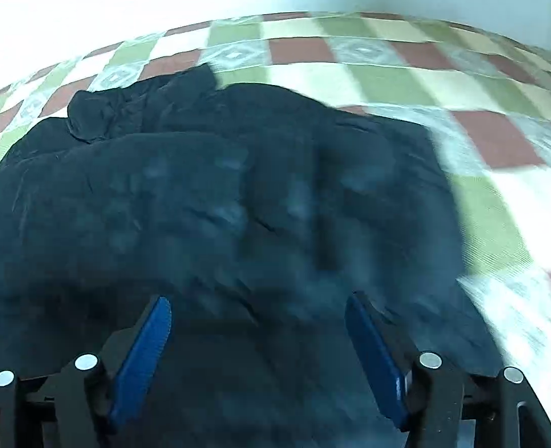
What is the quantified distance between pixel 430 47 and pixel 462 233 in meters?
0.399

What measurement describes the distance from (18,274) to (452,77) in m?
0.536

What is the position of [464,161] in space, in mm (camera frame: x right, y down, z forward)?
(182, -59, 253)

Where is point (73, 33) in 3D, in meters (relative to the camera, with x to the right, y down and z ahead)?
(-0.477, -0.459, 0.521)

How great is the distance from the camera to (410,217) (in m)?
0.188

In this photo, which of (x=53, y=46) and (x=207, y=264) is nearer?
(x=207, y=264)

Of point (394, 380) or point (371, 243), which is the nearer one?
point (394, 380)

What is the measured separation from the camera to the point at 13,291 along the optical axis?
0.159 meters

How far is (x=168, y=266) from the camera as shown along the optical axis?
175 millimetres

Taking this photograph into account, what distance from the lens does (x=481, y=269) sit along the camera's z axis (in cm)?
18.7

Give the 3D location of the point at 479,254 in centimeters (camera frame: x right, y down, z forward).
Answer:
(15.1, 2.3, 19.4)

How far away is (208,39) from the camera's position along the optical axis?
1.520 ft

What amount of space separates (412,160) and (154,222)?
186 millimetres

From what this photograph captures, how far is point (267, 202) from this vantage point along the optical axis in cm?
20.1

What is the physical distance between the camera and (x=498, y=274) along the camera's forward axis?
0.182 meters

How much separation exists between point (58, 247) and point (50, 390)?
15.6 cm

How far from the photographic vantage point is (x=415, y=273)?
0.170m

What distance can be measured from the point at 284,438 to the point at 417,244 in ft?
0.440

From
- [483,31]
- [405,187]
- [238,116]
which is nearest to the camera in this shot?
[405,187]

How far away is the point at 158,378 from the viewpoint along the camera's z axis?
0.140 metres

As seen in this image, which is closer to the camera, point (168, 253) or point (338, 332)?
point (338, 332)

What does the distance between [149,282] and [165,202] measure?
5.8 centimetres

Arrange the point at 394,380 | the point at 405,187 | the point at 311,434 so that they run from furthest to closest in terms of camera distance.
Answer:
the point at 405,187, the point at 311,434, the point at 394,380
